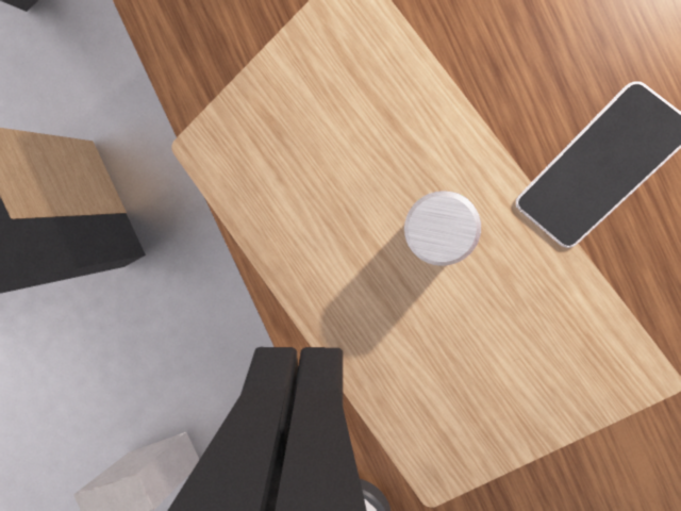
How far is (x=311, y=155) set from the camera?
1.696ft

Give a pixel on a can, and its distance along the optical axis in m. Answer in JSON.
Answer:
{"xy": [443, 228], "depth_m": 0.365}

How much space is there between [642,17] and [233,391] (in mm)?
1706

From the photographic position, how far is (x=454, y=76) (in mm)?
459

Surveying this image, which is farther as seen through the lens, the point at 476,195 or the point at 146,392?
the point at 146,392

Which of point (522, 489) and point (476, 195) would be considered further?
point (522, 489)

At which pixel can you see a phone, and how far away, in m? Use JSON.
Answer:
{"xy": [602, 164], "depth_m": 0.423}

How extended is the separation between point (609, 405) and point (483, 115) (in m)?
0.35

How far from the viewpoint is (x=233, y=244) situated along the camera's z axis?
56.6 centimetres

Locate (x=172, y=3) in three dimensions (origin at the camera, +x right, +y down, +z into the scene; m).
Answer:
(-0.217, -0.326, 0.542)

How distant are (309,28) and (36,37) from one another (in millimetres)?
1886

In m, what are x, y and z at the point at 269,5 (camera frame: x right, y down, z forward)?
(-0.086, -0.302, 0.506)

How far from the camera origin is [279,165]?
530 mm

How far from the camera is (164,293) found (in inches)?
69.16

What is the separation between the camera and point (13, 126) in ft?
6.11

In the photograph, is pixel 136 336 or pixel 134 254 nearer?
pixel 134 254

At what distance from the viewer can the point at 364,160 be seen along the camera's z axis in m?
0.50

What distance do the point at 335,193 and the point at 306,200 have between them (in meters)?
0.04

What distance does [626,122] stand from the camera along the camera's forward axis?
0.41 m
